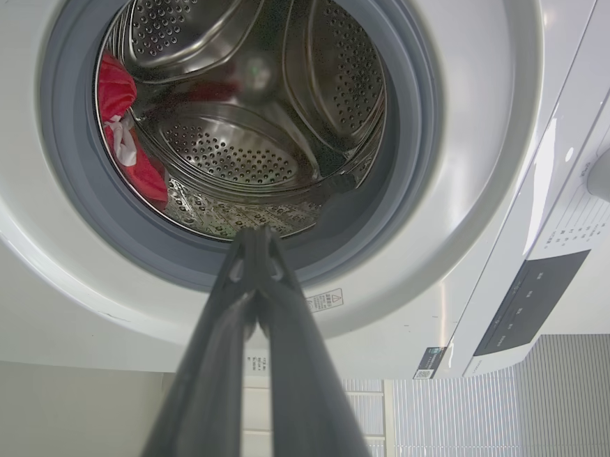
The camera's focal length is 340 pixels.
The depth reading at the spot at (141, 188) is 40.7 cm.
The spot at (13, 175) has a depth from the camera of 29.5 cm.
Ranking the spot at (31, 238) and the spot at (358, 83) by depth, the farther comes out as the spot at (358, 83).
